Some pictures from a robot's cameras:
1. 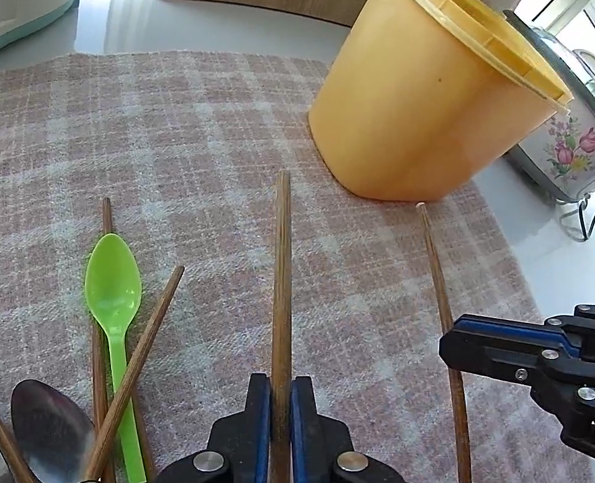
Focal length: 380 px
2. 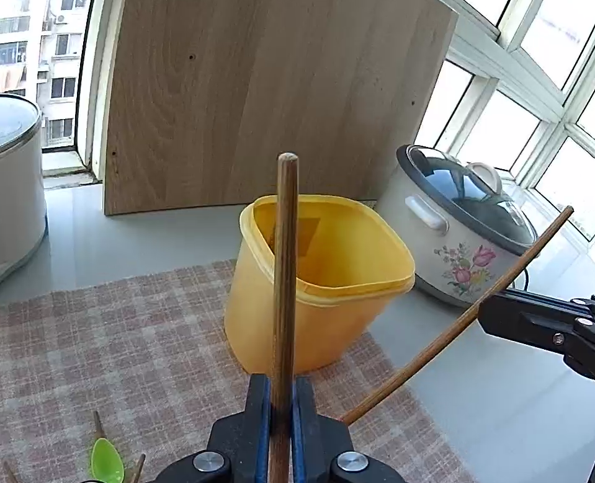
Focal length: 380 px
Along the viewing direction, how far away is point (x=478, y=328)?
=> 54.7 cm
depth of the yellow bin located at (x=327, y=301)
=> 25.9 cm
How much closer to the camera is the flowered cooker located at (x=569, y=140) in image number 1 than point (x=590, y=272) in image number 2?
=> 77.1 cm
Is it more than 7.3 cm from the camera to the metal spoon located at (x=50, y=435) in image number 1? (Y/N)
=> Y
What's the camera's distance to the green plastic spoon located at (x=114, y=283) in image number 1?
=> 14.5 cm
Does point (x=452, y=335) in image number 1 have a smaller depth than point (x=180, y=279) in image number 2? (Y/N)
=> Y
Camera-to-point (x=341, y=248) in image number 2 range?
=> 39.4 cm
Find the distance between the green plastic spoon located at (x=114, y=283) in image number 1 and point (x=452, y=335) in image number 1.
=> 14.3 cm
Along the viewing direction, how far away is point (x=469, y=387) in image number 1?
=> 21.3 cm
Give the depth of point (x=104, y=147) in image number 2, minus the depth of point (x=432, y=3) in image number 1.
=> 26.6 cm
